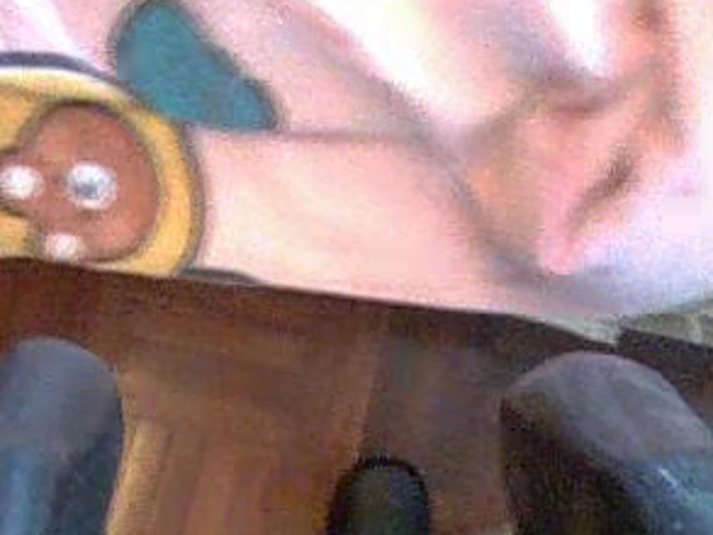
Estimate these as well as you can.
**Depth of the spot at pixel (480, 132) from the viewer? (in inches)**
10.0 inches.

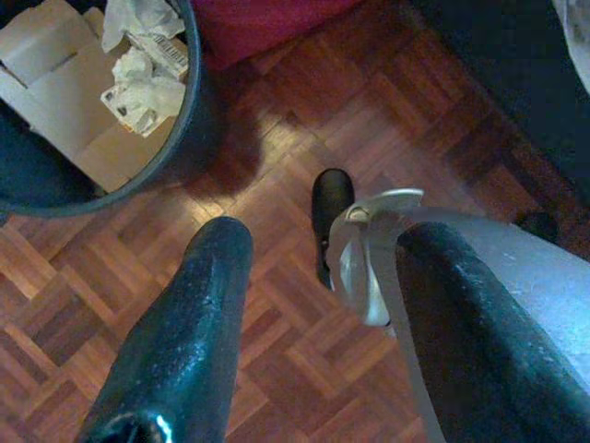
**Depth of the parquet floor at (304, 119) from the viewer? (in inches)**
24.0 inches.

